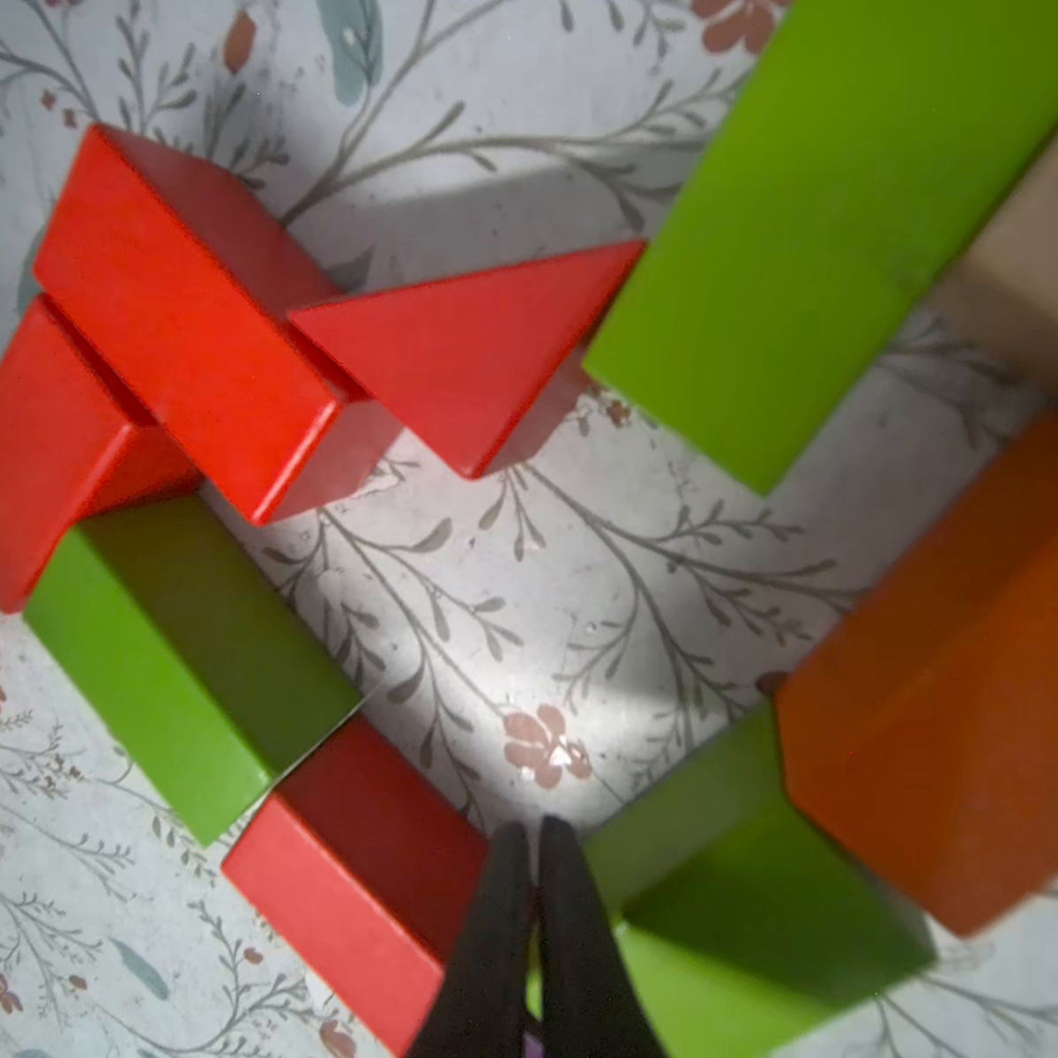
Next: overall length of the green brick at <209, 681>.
Roughly 6.0 centimeters
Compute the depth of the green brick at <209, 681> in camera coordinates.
Roughly 11.5 centimeters
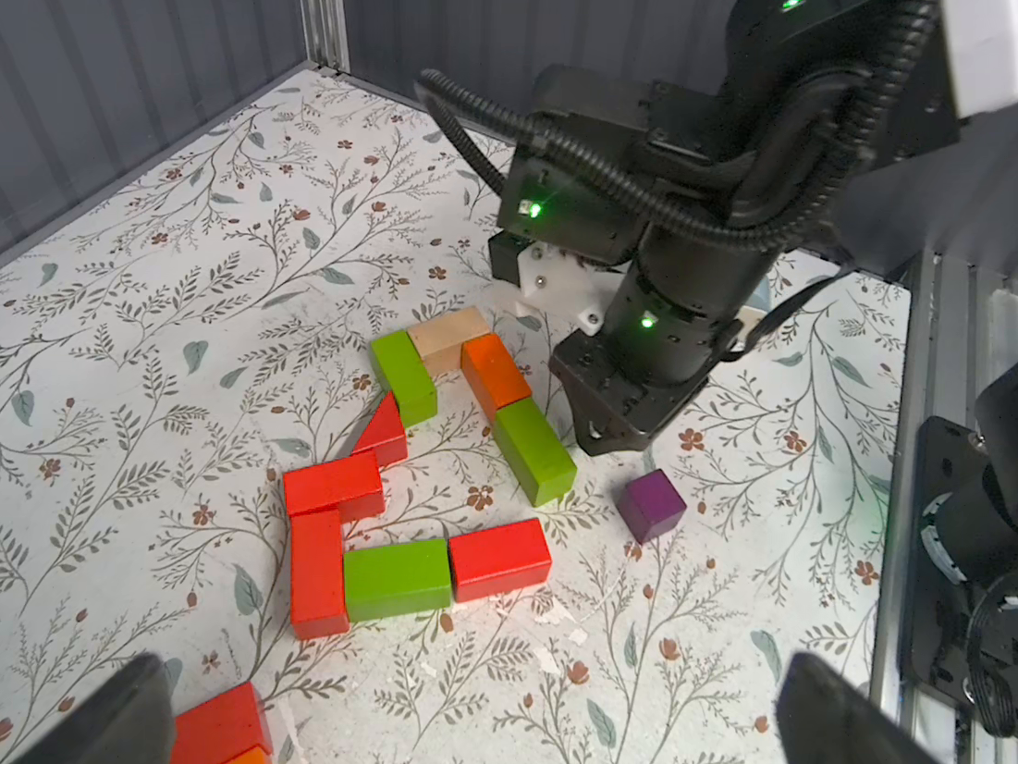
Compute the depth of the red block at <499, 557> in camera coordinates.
Roughly 36.7 centimeters
